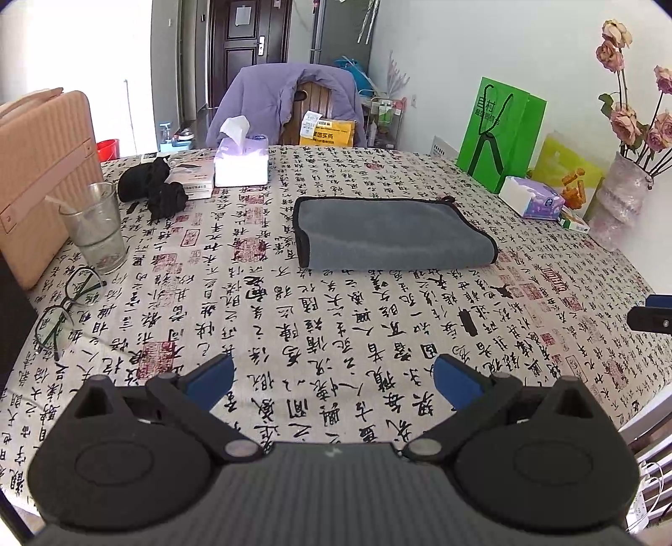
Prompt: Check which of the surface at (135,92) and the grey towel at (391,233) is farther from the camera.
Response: The surface at (135,92).

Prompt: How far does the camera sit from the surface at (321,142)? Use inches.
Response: About 36.4 inches.

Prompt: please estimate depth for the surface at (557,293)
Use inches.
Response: About 16.6 inches.

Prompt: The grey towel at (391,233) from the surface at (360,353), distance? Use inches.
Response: About 8.3 inches.

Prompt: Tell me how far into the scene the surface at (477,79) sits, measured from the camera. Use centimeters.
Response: About 112.7 centimeters.

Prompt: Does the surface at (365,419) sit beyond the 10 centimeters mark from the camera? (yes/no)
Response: Yes.

